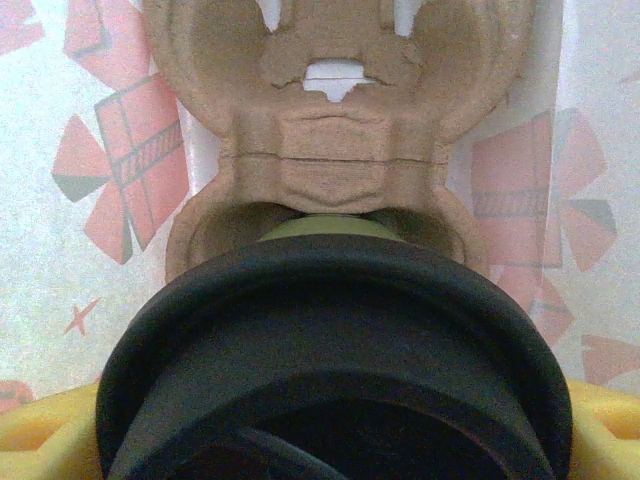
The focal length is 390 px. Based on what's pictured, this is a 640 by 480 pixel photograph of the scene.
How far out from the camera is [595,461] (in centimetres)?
6.2

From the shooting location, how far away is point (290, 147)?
11.3 cm

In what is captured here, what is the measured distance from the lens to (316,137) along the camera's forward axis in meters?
0.112

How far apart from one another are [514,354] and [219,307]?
4.8 centimetres

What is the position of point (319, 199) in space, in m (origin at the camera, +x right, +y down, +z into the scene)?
(-0.001, -0.012, 0.114)

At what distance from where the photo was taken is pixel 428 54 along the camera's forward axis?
127 mm

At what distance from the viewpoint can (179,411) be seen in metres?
0.052

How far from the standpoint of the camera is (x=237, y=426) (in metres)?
0.050

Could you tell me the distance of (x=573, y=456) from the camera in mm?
68

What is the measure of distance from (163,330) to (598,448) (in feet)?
0.235

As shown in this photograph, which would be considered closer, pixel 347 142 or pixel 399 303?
pixel 399 303

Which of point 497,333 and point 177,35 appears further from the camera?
point 177,35

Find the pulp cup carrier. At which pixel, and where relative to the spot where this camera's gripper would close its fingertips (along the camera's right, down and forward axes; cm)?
(330, 150), offset (0.1, -6.1, 2.0)

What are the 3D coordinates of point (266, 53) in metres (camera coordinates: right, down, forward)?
(-0.019, -0.063, 0.130)

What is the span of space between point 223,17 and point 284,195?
56mm

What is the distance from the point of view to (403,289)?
6.0 cm

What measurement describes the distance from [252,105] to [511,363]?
0.094m

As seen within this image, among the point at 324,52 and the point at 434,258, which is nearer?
the point at 434,258
